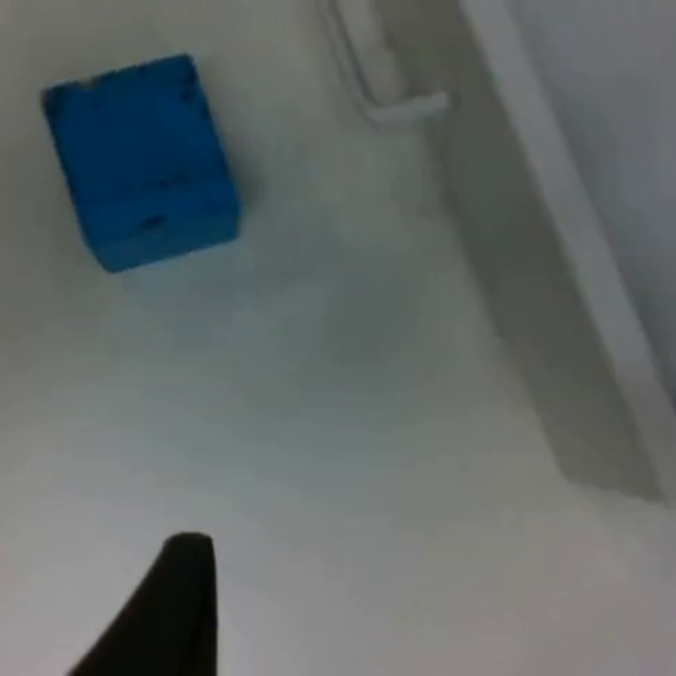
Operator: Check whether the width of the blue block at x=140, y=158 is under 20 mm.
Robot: no
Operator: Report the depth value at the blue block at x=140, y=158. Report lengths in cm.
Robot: 26.6
